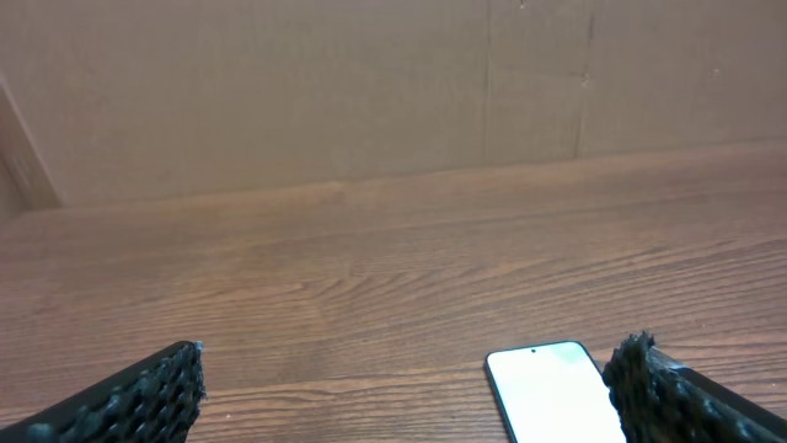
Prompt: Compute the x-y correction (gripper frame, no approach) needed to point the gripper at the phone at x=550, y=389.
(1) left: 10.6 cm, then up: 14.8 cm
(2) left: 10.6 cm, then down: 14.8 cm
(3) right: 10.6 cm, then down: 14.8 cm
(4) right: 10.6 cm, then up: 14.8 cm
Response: 3

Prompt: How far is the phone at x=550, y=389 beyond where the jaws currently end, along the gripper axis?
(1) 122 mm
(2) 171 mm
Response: 1

